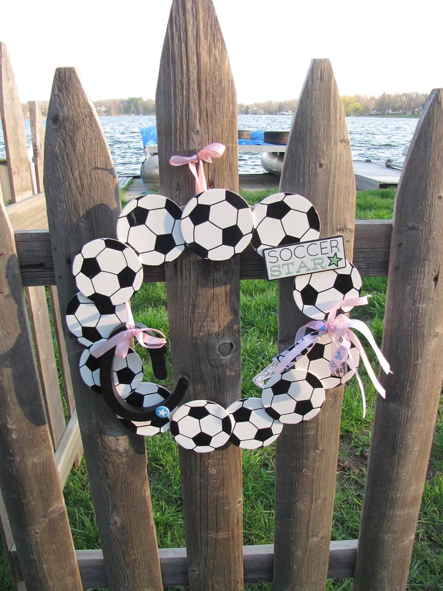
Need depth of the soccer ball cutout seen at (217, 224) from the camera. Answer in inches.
approximately 37.9 inches

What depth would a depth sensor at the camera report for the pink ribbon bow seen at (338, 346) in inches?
approximately 40.5 inches

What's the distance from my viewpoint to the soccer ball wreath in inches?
approximately 38.3 inches

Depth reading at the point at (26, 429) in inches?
approximately 44.6 inches

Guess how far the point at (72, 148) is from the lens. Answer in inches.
approximately 38.5 inches

